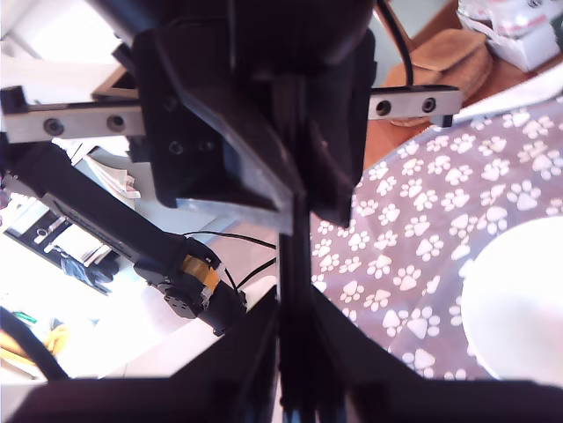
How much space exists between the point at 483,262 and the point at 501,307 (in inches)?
1.50

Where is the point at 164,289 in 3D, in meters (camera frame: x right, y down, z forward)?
(-0.157, 0.097, 0.508)

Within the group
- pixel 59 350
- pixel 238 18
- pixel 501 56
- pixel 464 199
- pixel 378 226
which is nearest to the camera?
pixel 238 18

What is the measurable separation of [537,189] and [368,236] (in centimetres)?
20.4

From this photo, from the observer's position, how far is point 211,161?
143 millimetres

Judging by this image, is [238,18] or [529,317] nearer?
[238,18]

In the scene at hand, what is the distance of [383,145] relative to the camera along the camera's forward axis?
66.2 centimetres

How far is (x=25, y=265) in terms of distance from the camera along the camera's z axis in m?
2.98

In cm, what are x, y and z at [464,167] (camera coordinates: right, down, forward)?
(22.7, -5.8, 51.0)

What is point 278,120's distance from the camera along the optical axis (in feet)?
0.32

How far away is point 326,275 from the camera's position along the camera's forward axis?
0.54m

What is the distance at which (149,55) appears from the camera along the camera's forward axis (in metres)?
0.12

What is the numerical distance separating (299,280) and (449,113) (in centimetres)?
11.0

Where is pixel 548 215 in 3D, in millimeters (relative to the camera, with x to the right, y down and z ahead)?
(260, 2, 398)

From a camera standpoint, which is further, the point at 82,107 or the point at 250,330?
the point at 82,107

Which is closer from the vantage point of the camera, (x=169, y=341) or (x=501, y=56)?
(x=501, y=56)

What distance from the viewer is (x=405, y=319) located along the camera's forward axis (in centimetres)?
42.5

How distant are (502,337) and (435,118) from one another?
21.3 centimetres

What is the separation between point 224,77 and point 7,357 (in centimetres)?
374.6

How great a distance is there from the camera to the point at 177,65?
4.61 inches

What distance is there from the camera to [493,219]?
1.376 feet

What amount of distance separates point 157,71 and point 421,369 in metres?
0.36

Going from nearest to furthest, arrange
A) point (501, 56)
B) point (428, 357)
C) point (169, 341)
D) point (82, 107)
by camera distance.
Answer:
point (82, 107) < point (428, 357) < point (501, 56) < point (169, 341)
